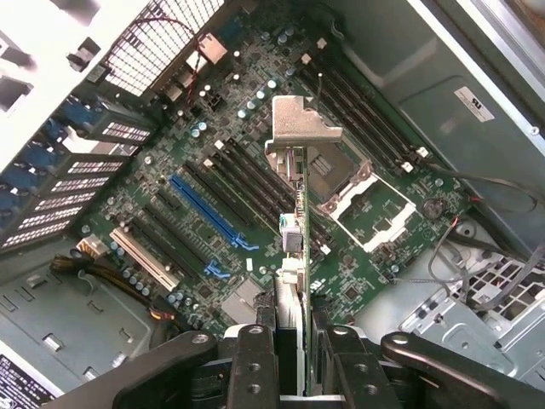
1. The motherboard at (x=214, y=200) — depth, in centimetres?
34.7 cm.
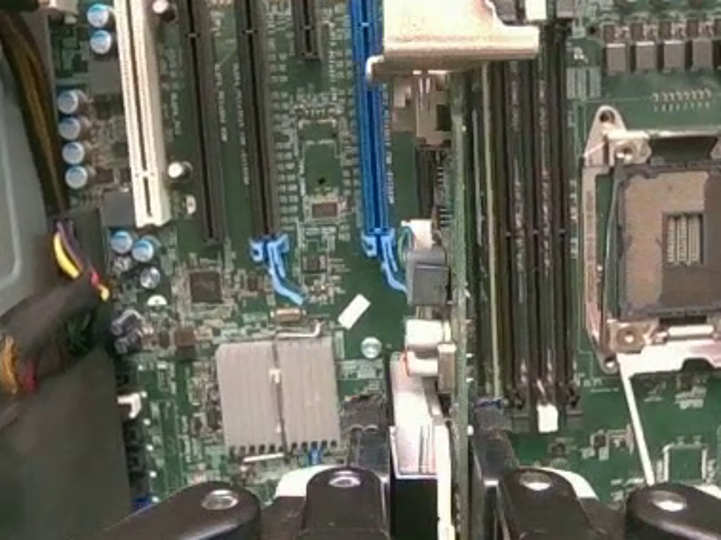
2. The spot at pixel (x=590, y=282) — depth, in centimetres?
28.3 cm.
